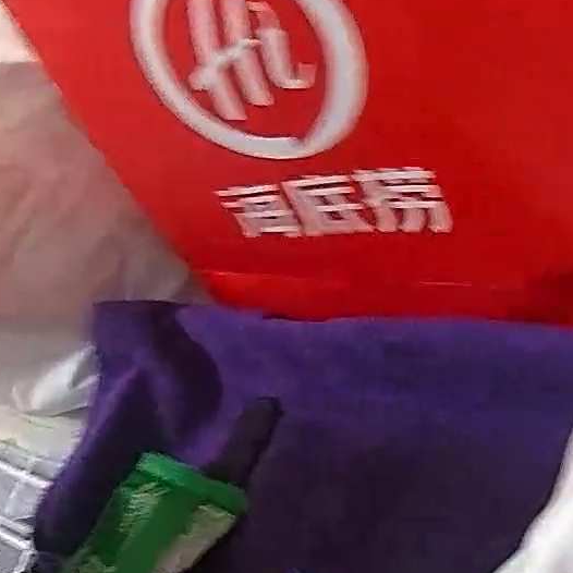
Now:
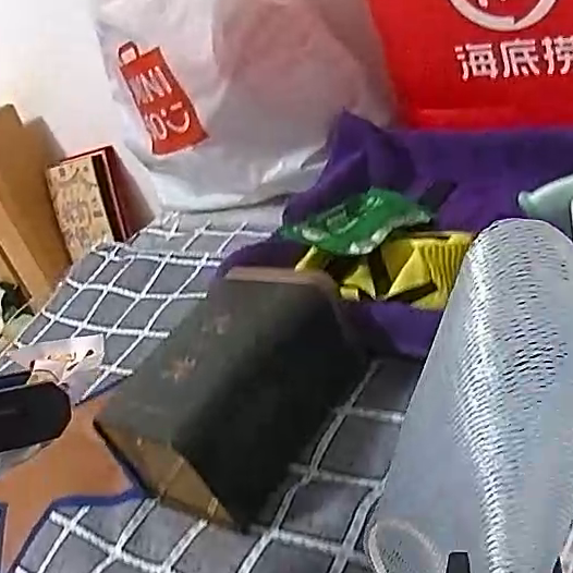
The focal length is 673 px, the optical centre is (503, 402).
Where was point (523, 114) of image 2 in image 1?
[364, 291]
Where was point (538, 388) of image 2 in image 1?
out of view
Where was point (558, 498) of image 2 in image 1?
out of view
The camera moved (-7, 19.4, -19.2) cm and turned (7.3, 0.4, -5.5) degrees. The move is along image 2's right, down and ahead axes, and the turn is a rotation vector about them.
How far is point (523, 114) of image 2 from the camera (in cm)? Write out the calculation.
Same point in image 1: (364, 291)
Lens distortion: too large to triangulate
Estimated depth ≈ 45.6 cm
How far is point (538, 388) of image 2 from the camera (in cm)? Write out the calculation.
Same point in image 1: out of view, so can't triangulate
Estimated depth ≈ 11.4 cm
